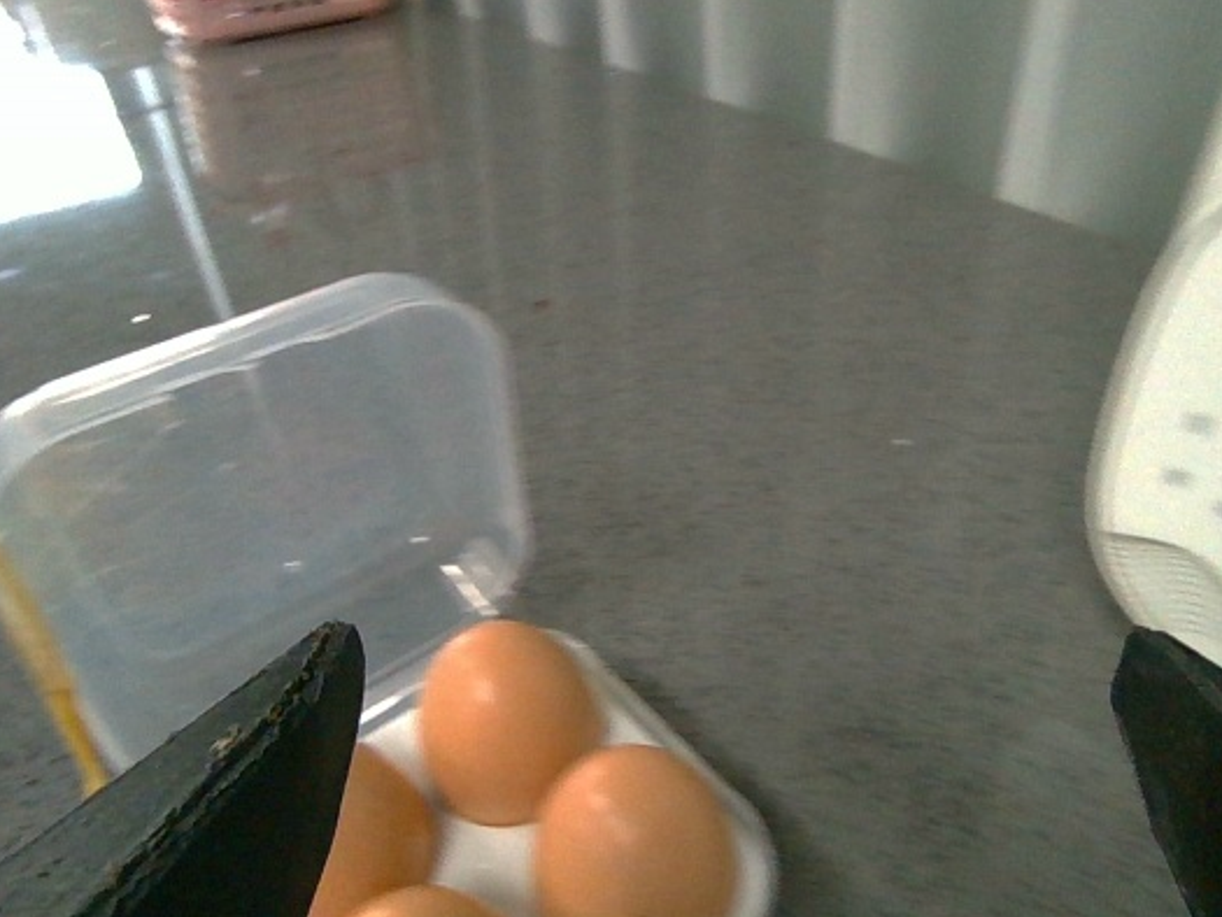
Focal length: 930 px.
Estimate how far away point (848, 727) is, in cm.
25.9
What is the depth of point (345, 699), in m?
0.098
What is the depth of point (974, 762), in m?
0.247
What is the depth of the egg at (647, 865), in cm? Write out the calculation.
Real span: about 4.0 cm
Opposite edges: (534, 865), (736, 865)
Apparent span = 736 - 534 = 202 px
Distance = focal length * real span / apparent span = 930 * 4.0 / 202 = 18.4 cm
